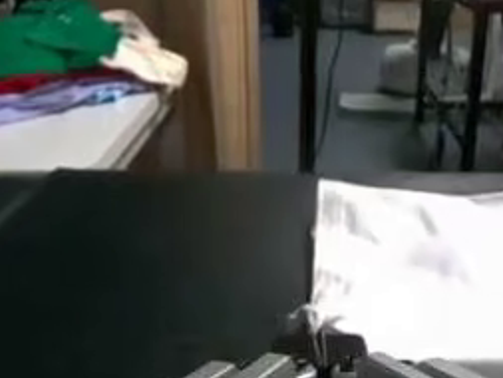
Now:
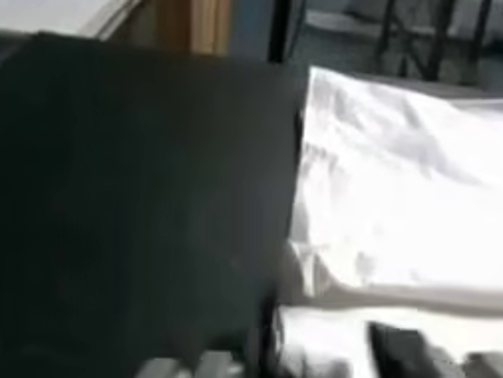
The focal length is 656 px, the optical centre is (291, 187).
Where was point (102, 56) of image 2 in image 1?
[118, 188]
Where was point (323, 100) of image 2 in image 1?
[333, 216]
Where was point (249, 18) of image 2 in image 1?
[284, 108]
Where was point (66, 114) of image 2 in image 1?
[77, 257]
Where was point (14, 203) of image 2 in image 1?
[18, 367]
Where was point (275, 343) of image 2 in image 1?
out of view
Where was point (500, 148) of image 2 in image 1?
out of view
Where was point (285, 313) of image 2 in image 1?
out of view
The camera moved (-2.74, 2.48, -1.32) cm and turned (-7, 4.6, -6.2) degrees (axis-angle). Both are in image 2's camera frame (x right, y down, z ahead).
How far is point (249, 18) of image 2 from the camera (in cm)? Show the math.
Match in image 1: (284, 108)
Lens distortion: small
Without the rotation = (284, 108) rotated by (7, -4.6, 6.2) degrees = (244, 22)
Shift in x = 244 - 249 = -5 px, too small to triangulate
Estimated depth ~ 352.4 cm
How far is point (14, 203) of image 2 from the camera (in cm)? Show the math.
Match in image 1: (18, 367)
Lens distortion: small
Without the rotation = (18, 367) rotated by (7, -4.6, 6.2) degrees = (-53, 255)
Shift in x = -53 - 14 = -67 px
Pixels from centre = -53 - 291 = -344 px
Depth = (focal length * move right - pixels from centre * move ahead) / shift = (656 * (-2.74) - (-344) * (-1.32)) / (-67) = (-1797.44 - 454.08) / (-67) = -2251.52 / (-67) = 33.6 cm
